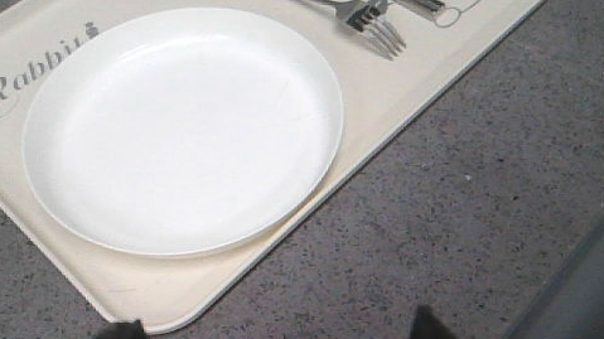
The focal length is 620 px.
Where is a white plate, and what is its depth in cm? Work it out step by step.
Position in the image: (185, 130)
Edges: (24, 132), (341, 132)
Size in the image = 341 - 24 = 317 px
Actual size ~ 18.2 cm
Depth = focal length * actual size / size in the image = 620 * 18.2 / 317 = 35.6 cm
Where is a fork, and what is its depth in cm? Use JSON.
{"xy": [362, 17], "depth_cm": 39.8}
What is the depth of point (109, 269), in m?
0.326
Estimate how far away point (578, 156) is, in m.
0.346
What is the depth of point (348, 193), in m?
0.344
